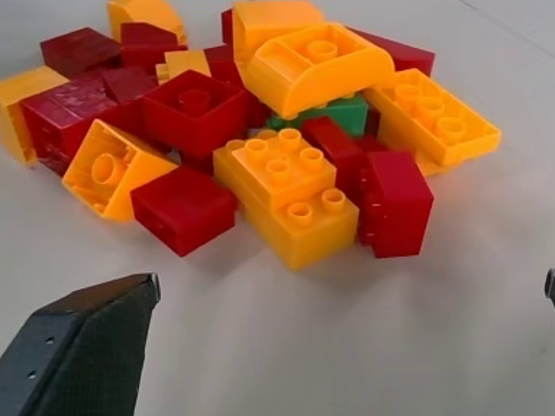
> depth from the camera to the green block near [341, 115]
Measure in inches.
9.1 inches
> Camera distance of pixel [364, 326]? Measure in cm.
19.2 centimetres
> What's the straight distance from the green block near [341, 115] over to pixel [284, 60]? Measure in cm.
3.1 centimetres
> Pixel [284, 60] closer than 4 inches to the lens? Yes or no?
No
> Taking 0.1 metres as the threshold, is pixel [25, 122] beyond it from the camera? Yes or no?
Yes
